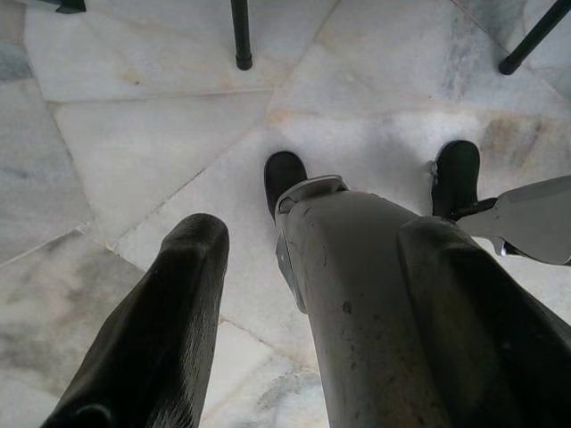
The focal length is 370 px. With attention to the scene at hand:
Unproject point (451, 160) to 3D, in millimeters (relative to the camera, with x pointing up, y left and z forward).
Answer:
(83, -259, 579)

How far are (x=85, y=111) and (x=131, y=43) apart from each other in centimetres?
12.4

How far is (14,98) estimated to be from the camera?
0.538 m

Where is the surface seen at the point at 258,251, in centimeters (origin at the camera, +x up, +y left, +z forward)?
(-6.4, 5.2, 60.3)

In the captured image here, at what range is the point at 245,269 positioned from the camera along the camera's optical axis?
0.606 m

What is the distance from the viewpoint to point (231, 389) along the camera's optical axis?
64.7cm

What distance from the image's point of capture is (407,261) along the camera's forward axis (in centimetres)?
9.6

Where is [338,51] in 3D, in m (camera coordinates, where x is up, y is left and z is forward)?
(0.248, -0.075, 0.559)

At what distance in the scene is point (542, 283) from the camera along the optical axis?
0.665 m

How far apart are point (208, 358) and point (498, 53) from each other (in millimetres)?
667

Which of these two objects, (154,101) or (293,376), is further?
(293,376)

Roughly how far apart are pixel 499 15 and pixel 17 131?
0.759 m

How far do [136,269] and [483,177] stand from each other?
0.600 metres

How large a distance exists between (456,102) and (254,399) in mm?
618

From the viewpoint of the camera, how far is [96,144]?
0.558 meters

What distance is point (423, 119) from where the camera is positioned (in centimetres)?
58.7

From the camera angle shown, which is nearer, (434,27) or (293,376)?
(434,27)

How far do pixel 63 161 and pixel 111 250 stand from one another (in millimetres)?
155

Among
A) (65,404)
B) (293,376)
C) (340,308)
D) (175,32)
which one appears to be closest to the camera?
(65,404)

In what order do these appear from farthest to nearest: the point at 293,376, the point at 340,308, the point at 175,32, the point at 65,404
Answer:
the point at 293,376, the point at 175,32, the point at 340,308, the point at 65,404

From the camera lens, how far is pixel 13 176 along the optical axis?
558 millimetres

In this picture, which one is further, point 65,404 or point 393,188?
point 393,188

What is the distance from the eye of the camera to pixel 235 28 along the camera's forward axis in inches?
18.53
